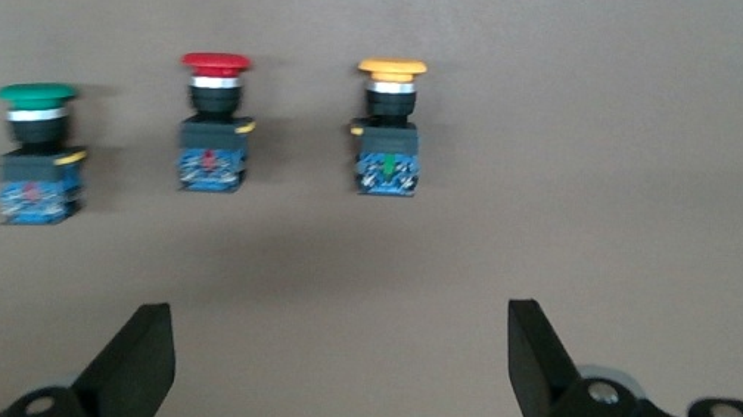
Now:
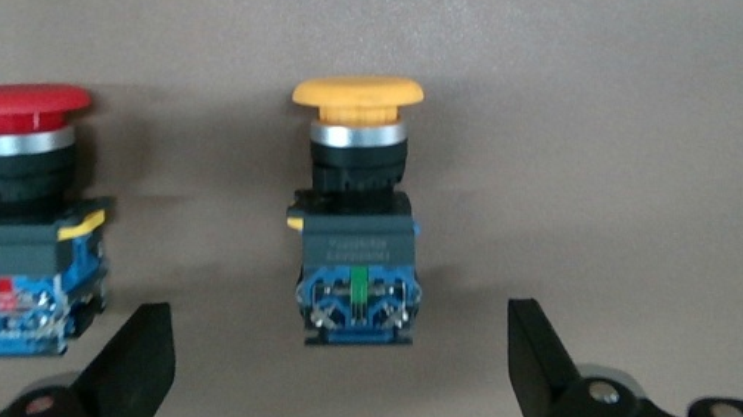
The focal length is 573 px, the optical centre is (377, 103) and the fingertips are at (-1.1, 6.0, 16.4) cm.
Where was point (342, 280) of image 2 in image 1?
[380, 161]
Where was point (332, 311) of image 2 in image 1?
[373, 177]
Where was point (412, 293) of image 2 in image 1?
[415, 170]
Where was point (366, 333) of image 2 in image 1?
[390, 190]
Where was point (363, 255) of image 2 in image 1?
[392, 148]
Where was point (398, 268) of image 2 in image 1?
[409, 157]
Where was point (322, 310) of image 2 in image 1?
[368, 176]
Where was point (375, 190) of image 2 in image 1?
[399, 116]
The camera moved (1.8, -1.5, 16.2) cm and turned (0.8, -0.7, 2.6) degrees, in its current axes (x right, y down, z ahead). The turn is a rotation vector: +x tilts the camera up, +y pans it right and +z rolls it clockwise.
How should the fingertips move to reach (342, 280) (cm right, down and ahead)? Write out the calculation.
In image 1: (380, 161)
Lens distortion: small
Corrected for the turn = (380, 161) rotated by (-0.8, 0.7, -2.6) degrees = (390, 169)
Shift in y = 169 − 280 = -111 px
Pixels from centre = 169 − 103 = 66 px
Depth = (focal length × move down − pixels from centre × move ahead) / shift = (573 × (-1.5) − 66 × 16.2) / (-111) = (-859.5 − 1069.2) / (-111) = -1928.7 / (-111) = 17.4 cm
Right of the camera = (x − centre x) × depth / focal length = (342 − 377) × 17.4 / 573 = -1.1 cm
Down from the camera = (y − centre y) × depth / focal length = (280 − 103) × 17.4 / 573 = 5.4 cm
Offset = (right, down, depth) − fingertips = (-1.1, 5.4, 17.4) − (-1.1, 6.0, 16.4) = (0.0, -0.6, 1.0) cm
Would the fingertips close on that exact spot? maybe
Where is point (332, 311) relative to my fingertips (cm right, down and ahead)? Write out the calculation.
In image 1: (373, 177)
Lens distortion: small
Corrected for the turn = (373, 177) rotated by (-0.8, 0.7, -2.6) degrees = (384, 185)
Shift in y = 185 − 311 = -126 px
Pixels from centre = 185 − 103 = 82 px
Depth = (focal length × move down − pixels from centre × move ahead) / shift = (573 × (-1.5) − 82 × 16.2) / (-126) = (-859.5 − 1328.4) / (-126) = -2187.9 / (-126) = 17.4 cm
Right of the camera = (x − centre x) × depth / focal length = (332 − 377) × 17.4 / 573 = -1.4 cm
Down from the camera = (y − centre y) × depth / focal length = (311 − 103) × 17.4 / 573 = 6.3 cm
Offset = (right, down, depth) − fingertips = (-1.4, 6.3, 17.4) − (-1.1, 6.0, 16.4) = (-0.3, 0.3, 1.0) cm
Would the fingertips close on that exact spot? maybe
